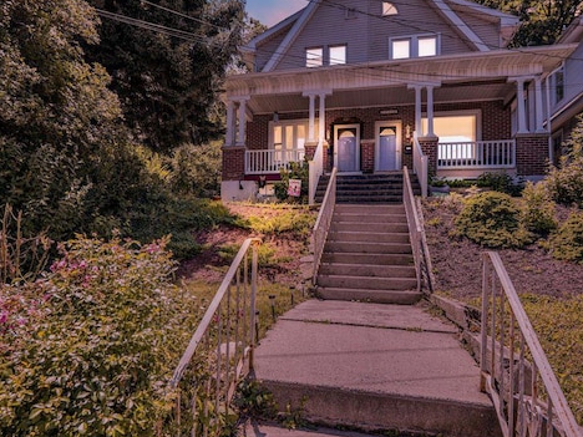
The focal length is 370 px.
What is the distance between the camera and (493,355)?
2589 mm

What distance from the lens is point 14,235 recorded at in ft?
16.2

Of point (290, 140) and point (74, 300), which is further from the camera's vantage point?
point (290, 140)

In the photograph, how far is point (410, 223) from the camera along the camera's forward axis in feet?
23.6

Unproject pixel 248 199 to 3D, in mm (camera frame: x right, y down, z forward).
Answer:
(-1441, -620, 12042)

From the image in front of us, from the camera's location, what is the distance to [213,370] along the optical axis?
96.1 inches

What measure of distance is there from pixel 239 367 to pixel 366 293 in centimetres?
350

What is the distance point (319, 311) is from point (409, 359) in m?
1.79

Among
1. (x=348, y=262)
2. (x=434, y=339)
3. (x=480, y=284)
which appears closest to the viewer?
(x=434, y=339)

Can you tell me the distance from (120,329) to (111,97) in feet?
21.5

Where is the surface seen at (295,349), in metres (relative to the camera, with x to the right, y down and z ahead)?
(0.04, 1.26, 3.53)

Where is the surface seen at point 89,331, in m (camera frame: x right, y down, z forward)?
(-1.03, 0.57, 1.81)

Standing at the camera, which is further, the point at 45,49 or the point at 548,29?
the point at 548,29

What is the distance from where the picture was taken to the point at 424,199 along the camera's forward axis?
9565 millimetres

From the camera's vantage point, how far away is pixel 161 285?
2607 mm

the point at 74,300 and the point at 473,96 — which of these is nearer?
the point at 74,300

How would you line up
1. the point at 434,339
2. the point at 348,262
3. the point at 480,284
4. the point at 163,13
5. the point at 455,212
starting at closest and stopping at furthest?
1. the point at 434,339
2. the point at 480,284
3. the point at 348,262
4. the point at 455,212
5. the point at 163,13

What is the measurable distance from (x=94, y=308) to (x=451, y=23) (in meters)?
15.4

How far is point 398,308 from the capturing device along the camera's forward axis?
214 inches

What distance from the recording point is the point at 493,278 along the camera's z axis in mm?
2641

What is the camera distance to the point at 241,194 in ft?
41.4

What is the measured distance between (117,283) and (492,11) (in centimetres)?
1661

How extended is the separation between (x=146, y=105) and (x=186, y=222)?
222 inches
